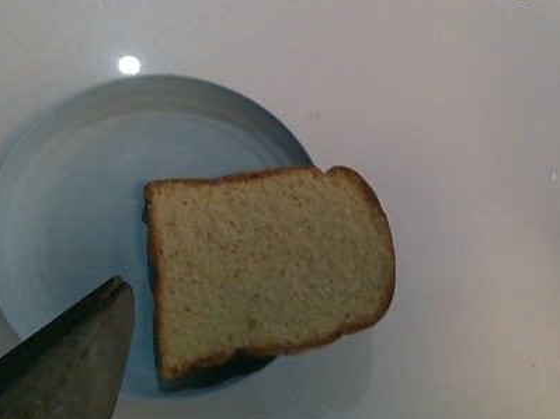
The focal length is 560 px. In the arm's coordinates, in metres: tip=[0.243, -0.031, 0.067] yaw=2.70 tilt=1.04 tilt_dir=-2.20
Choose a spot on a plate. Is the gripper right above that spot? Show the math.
Plate: pixel (65, 226)
Spot straight below the gripper: (181, 415)
Offset right in the picture ≈ -0.079 m
Offset up in the picture ≈ 0.097 m
Picture right, in the arm's axes = (cos(yaw), sin(yaw)) = (cos(2.70), sin(2.70)) = (-0.904, 0.427)
Picture up, in the arm's axes = (-sin(yaw), cos(yaw)) = (-0.427, -0.904)
Move = offset right · picture right + offset up · picture up = -0.079 · (-0.904, 0.427) + 0.097 · (-0.427, -0.904) = (0.030, -0.121) m
Target = tip + move = (0.243, -0.031) + (0.030, -0.121) = (0.273, -0.152) m
Length of the move = √(0.030² + (-0.121)²) = 0.125 m
Lined up (within 0.02 m)? 0.125 ≥ 0.02, so no
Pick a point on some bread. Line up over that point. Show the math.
Bread: pixel (274, 259)
Spot straight below the gripper: (181, 415)
Offset right in the picture ≈ 0.037 m
Offset up in the picture ≈ 0.081 m
Picture right, in the arm's axes = (cos(yaw), sin(yaw)) = (cos(2.70), sin(2.70)) = (-0.904, 0.427)
Picture up, in the arm's axes = (-sin(yaw), cos(yaw)) = (-0.427, -0.904)
Move = offset right · picture right + offset up · picture up = 0.037 · (-0.904, 0.427) + 0.081 · (-0.427, -0.904) = (-0.068, -0.057) m
Target = tip + move = (0.243, -0.031) + (-0.068, -0.057) = (0.175, -0.088) m
Length of the move = √((-0.068)² + (-0.057)²) = 0.089 m
Lined up to begin with (within 0.02 m)? 0.089 ≥ 0.02, so no
